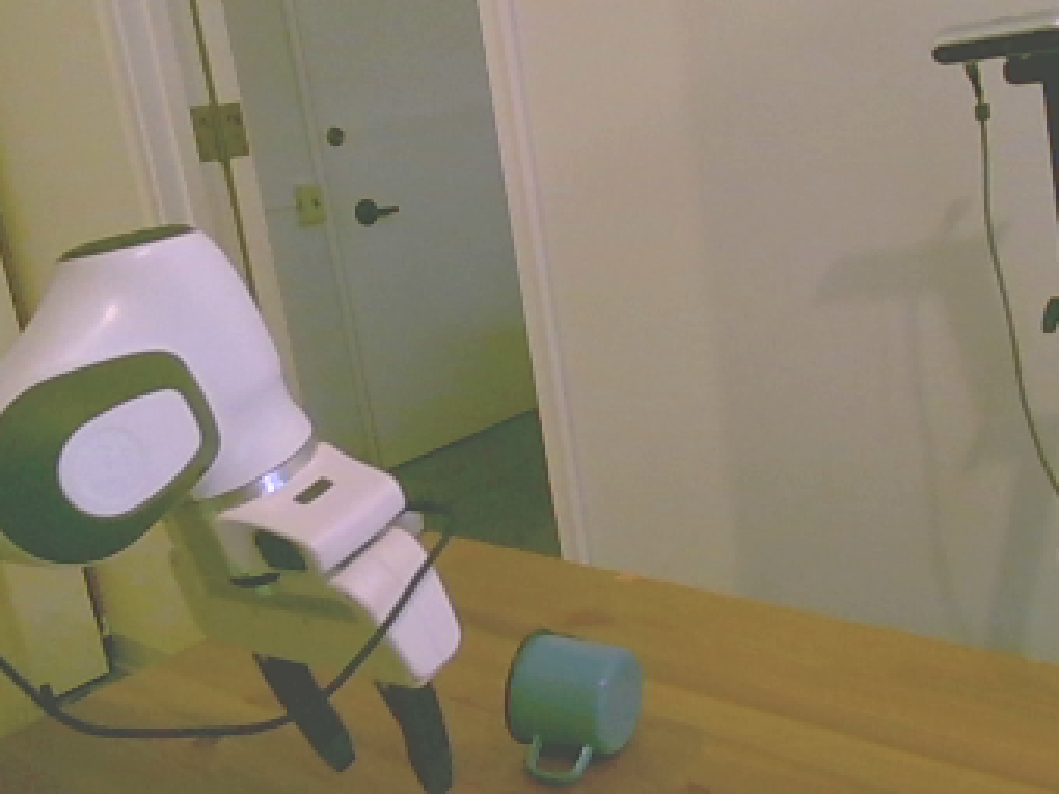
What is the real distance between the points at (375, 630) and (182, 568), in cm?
16.1
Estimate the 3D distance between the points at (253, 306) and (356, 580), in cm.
14.9
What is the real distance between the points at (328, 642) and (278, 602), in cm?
3.8
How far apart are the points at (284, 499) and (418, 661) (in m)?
0.11
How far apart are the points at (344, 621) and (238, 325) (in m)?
0.16
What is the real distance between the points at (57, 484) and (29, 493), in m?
0.01
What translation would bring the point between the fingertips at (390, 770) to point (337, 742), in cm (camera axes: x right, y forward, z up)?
-3.6, 2.0, 1.1
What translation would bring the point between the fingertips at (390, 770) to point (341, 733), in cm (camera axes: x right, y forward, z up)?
-3.5, 2.2, 1.6
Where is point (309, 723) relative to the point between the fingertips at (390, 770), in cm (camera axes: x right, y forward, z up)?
-5.0, 0.6, 2.6
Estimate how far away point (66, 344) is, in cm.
55.3
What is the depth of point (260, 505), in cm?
61.9
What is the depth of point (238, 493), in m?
0.62
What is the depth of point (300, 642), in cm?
67.9
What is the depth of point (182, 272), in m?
0.59
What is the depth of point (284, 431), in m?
0.63
